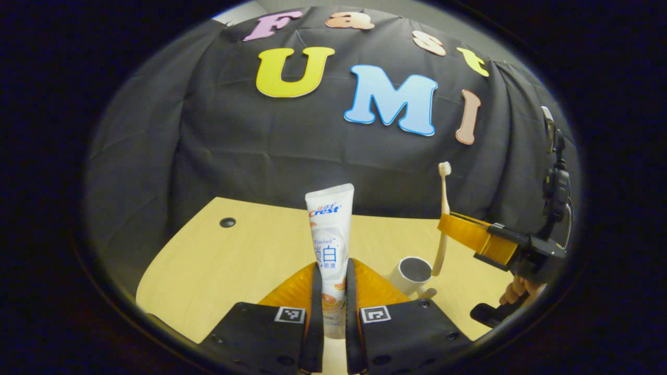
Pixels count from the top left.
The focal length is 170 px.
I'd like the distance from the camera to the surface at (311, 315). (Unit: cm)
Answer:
6.7 cm
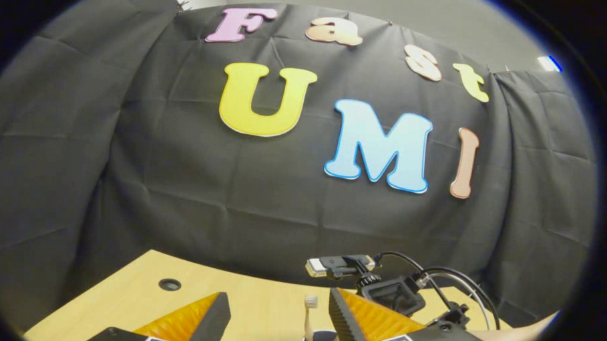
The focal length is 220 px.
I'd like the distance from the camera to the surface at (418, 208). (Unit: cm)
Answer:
77.5 cm
